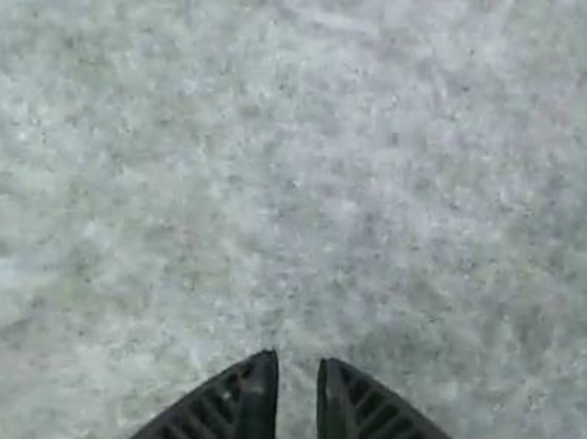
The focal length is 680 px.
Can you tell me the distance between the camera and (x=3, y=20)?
0.159 meters

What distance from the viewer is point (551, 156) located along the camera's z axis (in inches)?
5.97

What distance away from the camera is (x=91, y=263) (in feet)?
0.496

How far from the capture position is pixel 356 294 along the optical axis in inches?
5.85

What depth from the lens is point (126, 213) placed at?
0.500 ft

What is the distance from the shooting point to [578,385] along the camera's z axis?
14.4 cm

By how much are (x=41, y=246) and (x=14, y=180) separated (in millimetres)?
16

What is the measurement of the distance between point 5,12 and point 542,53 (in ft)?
0.396

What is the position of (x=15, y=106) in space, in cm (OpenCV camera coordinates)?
(-6.1, -2.5, 15.7)

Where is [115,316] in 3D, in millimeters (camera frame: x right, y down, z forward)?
(-39, 21, 149)

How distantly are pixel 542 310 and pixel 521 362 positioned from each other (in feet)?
0.041

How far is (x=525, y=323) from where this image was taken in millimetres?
146

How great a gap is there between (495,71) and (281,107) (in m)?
0.049

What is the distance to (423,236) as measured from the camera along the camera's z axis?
0.150 m

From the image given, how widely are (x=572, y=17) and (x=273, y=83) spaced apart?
69mm

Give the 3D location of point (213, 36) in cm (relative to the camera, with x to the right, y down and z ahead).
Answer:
(-1.8, -4.1, 15.8)

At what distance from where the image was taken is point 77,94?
15.7 cm

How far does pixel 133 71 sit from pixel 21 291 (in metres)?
0.054
